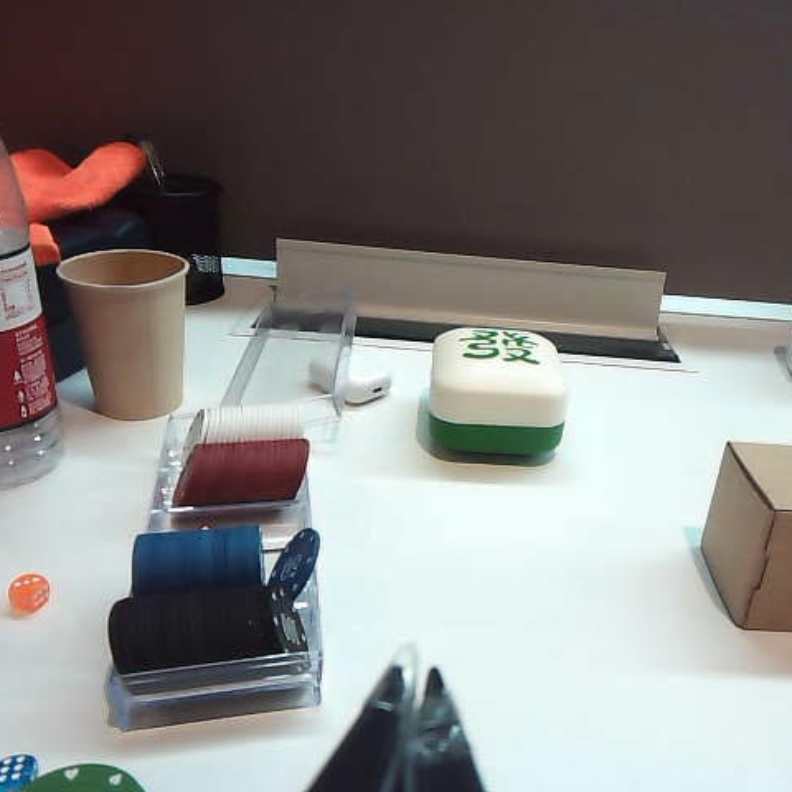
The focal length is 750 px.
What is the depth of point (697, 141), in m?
0.689
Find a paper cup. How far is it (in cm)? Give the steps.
Location: (127, 292)
Edge pixels: (122, 249), (122, 418)
Size in the image = 418 - 249 = 169 px
Physical size ≈ 10.8 cm
Depth = focal length × physical size / size in the image = 750 × 10.8 / 169 = 47.9 cm
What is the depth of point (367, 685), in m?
0.309
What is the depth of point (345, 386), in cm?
52.5
